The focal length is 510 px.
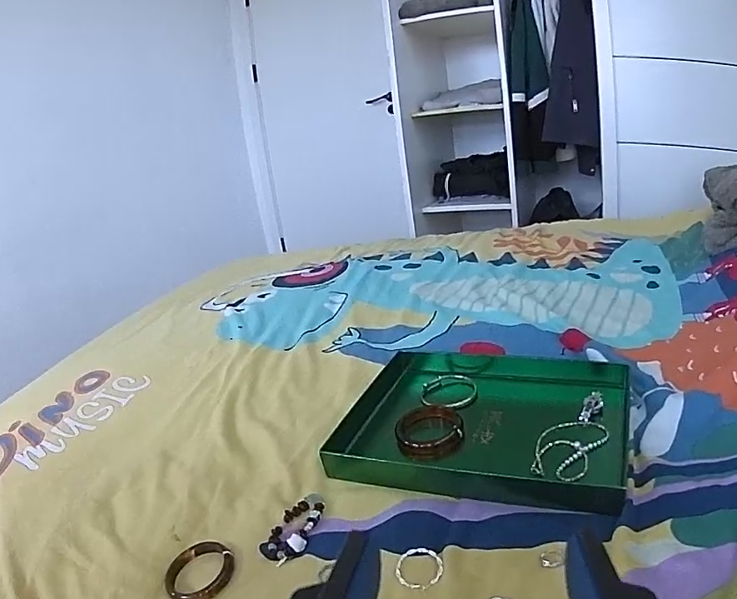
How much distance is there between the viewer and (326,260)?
54.80 inches

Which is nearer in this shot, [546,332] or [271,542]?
[271,542]

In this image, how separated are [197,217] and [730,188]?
7.664 ft

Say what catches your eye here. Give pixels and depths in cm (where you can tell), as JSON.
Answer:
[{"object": "brown bangle", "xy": [429, 430]}, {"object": "silver chain", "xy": [568, 448]}, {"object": "green tray", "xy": [348, 462], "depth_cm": 48.7}, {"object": "beaded bracelet", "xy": [293, 529]}]

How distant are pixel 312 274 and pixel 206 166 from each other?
1.627 m

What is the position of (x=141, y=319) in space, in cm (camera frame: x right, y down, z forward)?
(-60.9, 2.6, 127.2)

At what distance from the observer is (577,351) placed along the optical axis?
24.81 inches

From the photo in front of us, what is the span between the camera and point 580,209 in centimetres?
191.0

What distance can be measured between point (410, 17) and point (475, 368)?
157.5cm

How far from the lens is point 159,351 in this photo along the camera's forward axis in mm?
979

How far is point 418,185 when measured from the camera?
1926mm

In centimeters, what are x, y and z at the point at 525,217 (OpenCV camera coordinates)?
(57.8, -32.7, 186.9)

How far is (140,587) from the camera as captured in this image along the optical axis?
407mm

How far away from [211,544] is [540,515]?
32.0 cm

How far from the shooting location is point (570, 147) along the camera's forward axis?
176.4 cm

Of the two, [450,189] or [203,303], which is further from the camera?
[450,189]

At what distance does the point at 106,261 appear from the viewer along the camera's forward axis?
2.031 m

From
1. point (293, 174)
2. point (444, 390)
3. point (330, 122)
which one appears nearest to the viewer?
point (444, 390)
